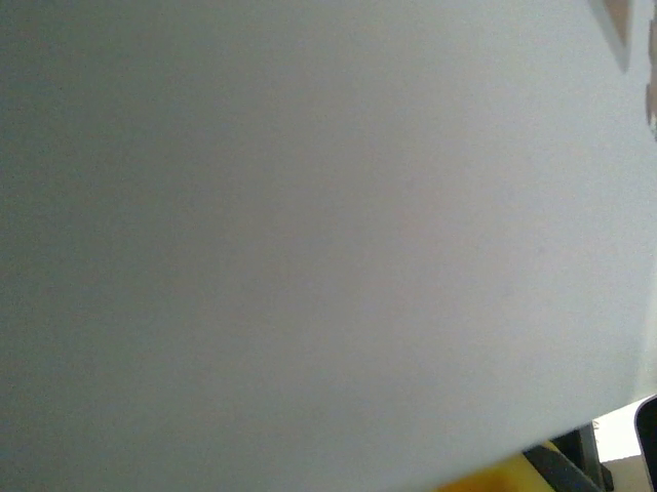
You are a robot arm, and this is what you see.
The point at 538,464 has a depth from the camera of 0.057 metres.
